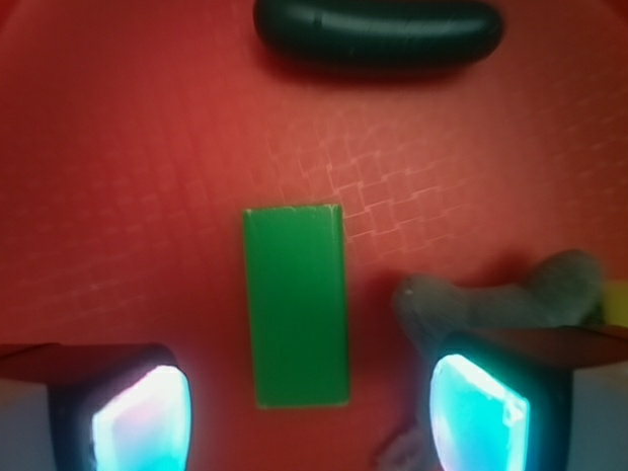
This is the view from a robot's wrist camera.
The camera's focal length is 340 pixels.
**Question:** Say the depth of the spot at (182,44).
**Answer:** about 4.4 inches

**Question:** how far is it the spot at (146,320) to the spot at (284,387)
**Answer:** about 2.2 inches

**Question:** Where along the depth axis is the spot at (300,365), counting from the camera?
**Answer:** about 3.8 inches

**Question:** Tell me if the spot at (334,443) is beyond 2 inches from the camera. Write 1 for yes and 0 for no.
**Answer:** 1

